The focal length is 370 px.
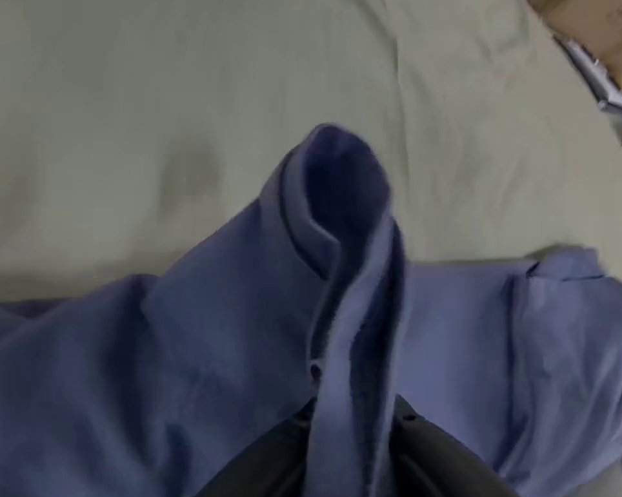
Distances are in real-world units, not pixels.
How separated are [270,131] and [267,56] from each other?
0.056m

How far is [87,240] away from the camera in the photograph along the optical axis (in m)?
0.136

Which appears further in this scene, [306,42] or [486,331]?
[306,42]

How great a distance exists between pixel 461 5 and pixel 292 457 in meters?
0.457

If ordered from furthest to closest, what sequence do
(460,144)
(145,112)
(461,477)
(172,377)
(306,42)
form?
(460,144) > (306,42) > (145,112) > (172,377) > (461,477)

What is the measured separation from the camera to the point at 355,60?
22.8 centimetres

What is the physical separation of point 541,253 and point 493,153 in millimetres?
88

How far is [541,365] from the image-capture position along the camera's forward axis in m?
0.189

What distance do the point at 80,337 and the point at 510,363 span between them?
21.4 centimetres

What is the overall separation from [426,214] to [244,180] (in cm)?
10.7

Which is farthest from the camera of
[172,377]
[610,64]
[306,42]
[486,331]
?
[610,64]

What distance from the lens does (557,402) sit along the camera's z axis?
0.187 m

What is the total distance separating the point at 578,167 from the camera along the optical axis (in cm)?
32.4

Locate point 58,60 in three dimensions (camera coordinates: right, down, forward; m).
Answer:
(-0.139, -0.097, 0.151)

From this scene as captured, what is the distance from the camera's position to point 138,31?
17.3 centimetres

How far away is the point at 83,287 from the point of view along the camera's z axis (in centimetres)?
13.0

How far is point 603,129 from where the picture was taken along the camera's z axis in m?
0.417

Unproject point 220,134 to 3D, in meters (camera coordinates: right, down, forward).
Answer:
(-0.046, -0.056, 0.174)

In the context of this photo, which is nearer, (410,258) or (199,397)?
(199,397)

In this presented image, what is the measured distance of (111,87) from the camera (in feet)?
0.521

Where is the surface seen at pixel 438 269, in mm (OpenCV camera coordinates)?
(69, 12, 190)

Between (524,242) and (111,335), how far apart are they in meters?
0.260
